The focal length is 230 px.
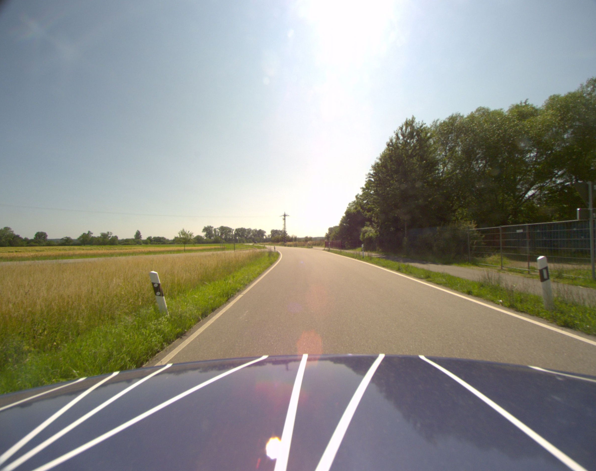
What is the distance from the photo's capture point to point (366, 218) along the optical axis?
34.1 m

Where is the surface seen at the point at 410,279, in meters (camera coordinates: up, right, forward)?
(-1.69, 4.33, 8.45)

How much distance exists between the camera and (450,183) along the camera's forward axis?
20.4 metres

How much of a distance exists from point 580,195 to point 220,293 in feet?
35.2

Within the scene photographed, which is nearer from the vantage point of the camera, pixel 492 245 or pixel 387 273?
pixel 387 273

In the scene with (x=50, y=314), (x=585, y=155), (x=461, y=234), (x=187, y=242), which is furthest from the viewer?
(x=187, y=242)

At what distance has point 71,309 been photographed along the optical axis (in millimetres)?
4475

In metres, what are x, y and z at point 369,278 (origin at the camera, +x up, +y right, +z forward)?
(-1.77, 2.93, 9.07)

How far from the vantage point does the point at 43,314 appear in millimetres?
4612

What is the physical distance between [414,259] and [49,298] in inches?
664

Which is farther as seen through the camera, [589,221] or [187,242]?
[187,242]

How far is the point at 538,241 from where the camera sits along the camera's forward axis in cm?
2044

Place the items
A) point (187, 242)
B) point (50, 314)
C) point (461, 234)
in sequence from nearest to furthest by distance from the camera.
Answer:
point (50, 314) → point (461, 234) → point (187, 242)

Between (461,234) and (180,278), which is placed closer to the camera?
(180,278)

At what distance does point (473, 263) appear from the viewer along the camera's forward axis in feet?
38.1

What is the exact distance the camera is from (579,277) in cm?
662

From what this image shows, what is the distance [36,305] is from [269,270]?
9.24m

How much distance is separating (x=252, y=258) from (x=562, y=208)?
31779 millimetres

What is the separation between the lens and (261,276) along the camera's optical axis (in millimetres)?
10731

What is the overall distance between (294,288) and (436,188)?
19.5 metres

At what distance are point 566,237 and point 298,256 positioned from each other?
23.4 metres

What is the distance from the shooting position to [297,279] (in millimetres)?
9527

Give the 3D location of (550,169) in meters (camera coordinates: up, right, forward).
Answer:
(6.62, 25.39, 21.99)
